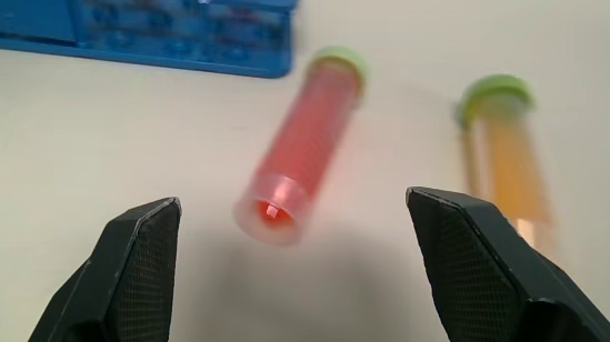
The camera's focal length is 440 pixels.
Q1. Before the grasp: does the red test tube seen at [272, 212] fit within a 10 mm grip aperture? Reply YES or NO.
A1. NO

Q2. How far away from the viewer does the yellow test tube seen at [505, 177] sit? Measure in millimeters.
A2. 192 mm

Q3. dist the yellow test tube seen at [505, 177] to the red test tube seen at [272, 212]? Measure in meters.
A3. 0.105 m

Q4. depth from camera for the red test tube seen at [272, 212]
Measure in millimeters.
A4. 181 mm

